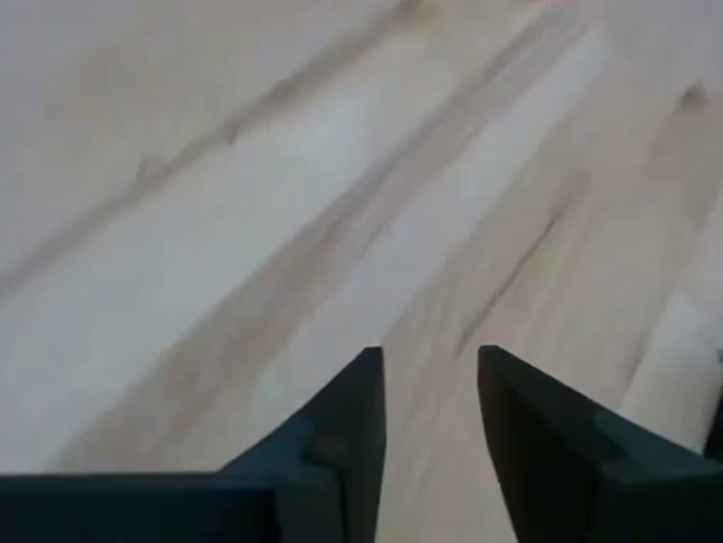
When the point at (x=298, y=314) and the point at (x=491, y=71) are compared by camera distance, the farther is the point at (x=491, y=71).
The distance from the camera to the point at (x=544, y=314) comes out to 0.192 m.
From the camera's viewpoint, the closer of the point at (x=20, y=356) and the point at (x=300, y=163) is the point at (x=20, y=356).
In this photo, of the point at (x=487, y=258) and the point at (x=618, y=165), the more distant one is the point at (x=618, y=165).
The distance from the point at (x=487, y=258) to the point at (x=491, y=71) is 0.098 m.
